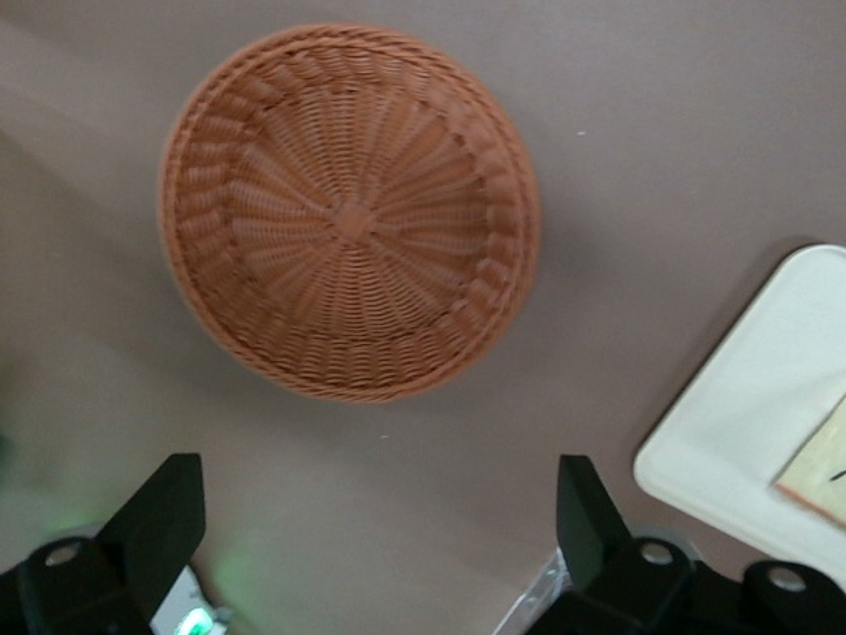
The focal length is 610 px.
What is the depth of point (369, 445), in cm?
58.1
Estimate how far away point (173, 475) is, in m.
0.13
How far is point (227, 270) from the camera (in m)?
0.51
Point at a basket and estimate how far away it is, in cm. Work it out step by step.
Location: (352, 206)
Edge pixels: (160, 213), (538, 213)
Span in pixels = 538 - 160 = 378 px
Real span ≈ 28.9 cm
Depth = focal length * real span / span in pixels = 610 * 28.9 / 378 = 46.6 cm
